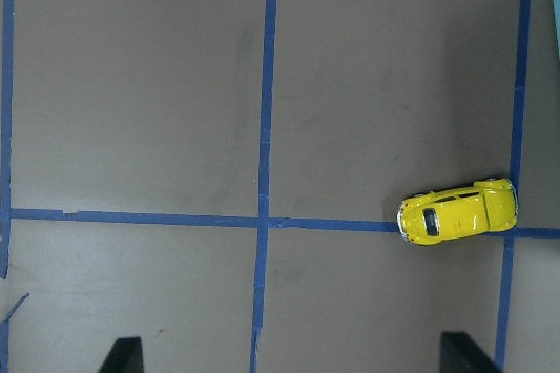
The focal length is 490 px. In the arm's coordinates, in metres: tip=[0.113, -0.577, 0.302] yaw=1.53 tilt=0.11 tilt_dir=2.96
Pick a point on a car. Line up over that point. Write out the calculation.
Car: pixel (454, 213)
Spot straight below the gripper: (261, 228)
Gap right in the image ≈ 0.172 m
Gap up in the image ≈ 0.013 m
Image right, in the arm's axes = (cos(yaw), sin(yaw)) = (cos(1.53), sin(1.53)) = (0.041, 0.999)
Image up, in the arm's axes = (-sin(yaw), cos(yaw)) = (-0.999, 0.041)
Move = gap right * image right + gap up * image up = 0.172 * (0.041, 0.999) + 0.013 * (-0.999, 0.041) = (-0.006, 0.172) m
Target = tip + move = (0.113, -0.577) + (-0.006, 0.172) = (0.107, -0.405) m
Distance to move = sqrt((-0.006)^2 + 0.172^2) = 0.172 m
Lined up to begin with (within 0.02 m)? 0.172 >= 0.02, so no
